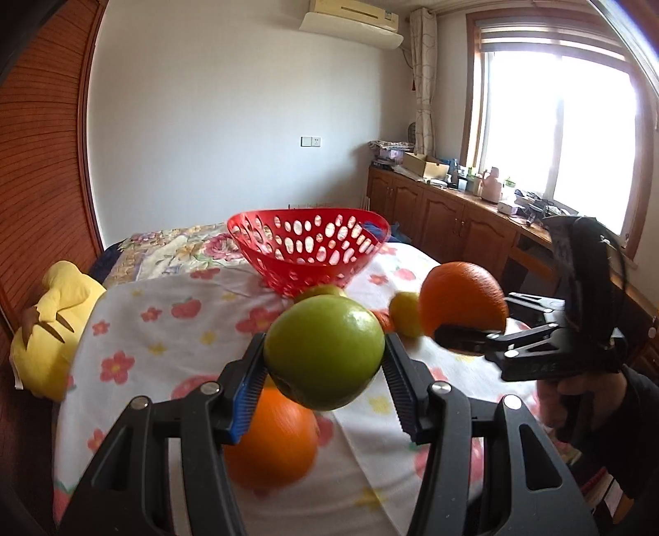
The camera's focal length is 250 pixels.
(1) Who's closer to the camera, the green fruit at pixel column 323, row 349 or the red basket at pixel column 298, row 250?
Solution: green fruit
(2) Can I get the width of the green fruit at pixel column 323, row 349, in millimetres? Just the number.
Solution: 45
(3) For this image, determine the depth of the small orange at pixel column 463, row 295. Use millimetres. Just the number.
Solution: 173
